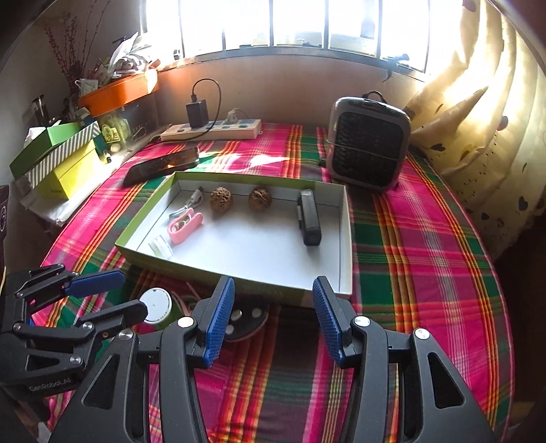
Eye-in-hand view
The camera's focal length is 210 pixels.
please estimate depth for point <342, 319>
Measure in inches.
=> 3.1 inches.
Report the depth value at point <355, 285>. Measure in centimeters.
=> 19.2 centimeters.
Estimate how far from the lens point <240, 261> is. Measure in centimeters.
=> 21.3 centimeters.
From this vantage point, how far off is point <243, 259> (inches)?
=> 8.5 inches.
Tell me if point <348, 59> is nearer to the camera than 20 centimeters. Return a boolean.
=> False
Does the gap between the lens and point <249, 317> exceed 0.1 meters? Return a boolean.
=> True
